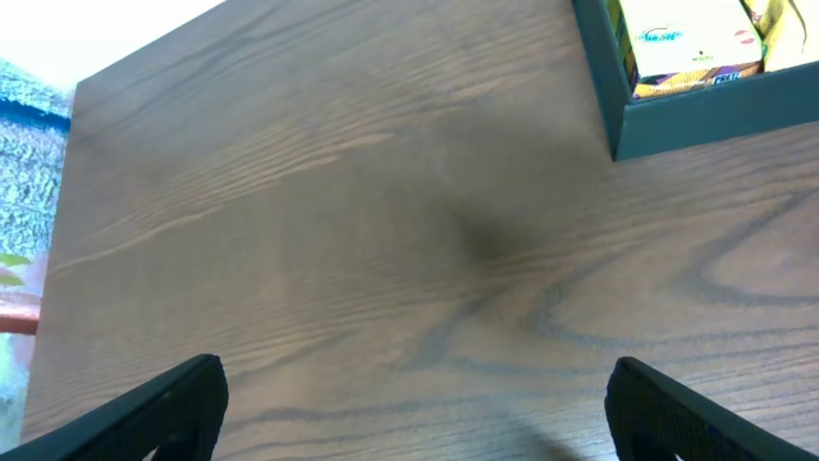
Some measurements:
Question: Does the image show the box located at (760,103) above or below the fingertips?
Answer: Above

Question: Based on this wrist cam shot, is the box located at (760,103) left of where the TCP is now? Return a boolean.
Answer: False

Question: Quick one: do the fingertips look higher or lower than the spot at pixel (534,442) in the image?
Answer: Higher

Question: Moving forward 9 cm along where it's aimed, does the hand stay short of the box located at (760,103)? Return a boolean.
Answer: True

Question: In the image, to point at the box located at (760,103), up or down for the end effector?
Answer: Up

